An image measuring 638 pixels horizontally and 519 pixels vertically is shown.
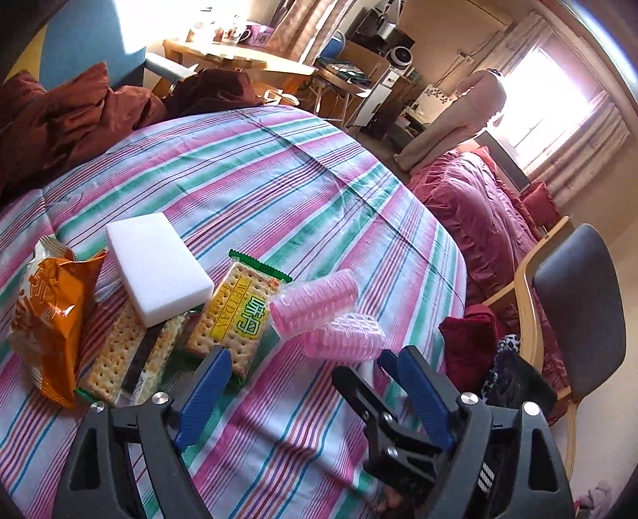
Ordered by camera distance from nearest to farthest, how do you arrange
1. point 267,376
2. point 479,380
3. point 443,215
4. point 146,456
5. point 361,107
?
point 146,456, point 267,376, point 479,380, point 443,215, point 361,107

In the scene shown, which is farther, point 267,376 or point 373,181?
point 373,181

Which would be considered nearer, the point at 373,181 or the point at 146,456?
the point at 146,456

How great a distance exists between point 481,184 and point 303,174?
3.659 ft

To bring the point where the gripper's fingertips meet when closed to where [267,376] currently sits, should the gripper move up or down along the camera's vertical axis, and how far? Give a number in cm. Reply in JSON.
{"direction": "down", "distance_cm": 4.1}

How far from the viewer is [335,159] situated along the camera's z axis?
40.0 cm

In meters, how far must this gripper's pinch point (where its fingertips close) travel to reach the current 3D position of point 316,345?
0.054

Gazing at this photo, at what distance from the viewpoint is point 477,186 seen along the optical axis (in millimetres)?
838

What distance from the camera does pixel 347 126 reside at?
1711mm

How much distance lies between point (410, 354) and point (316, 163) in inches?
13.43

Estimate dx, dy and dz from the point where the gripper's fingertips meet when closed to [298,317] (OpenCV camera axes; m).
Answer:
(-0.010, -0.010, 0.029)

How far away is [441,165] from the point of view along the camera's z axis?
1.070 meters

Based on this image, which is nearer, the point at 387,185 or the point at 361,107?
the point at 387,185

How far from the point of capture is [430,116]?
1.907 metres

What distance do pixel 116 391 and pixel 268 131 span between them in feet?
1.360

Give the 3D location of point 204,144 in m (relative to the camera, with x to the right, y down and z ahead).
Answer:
(-0.152, -0.187, 0.279)

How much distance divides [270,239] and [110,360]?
19.0 cm

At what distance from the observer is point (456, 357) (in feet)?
0.873

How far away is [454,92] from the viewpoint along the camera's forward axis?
5.444 feet

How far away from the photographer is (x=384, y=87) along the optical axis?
1513mm

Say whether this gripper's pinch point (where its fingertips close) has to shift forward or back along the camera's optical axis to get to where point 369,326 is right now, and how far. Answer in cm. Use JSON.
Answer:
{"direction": "forward", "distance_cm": 7.5}

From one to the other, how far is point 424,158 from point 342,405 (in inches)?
84.05

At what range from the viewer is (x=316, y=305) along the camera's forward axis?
16.4 cm

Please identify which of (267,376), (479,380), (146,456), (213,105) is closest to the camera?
(146,456)

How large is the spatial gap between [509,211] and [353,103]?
1416 millimetres

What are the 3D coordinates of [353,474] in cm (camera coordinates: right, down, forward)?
(3.2, 15.9, 15.1)

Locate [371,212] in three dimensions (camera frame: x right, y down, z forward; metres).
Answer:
(0.089, -0.102, 0.361)
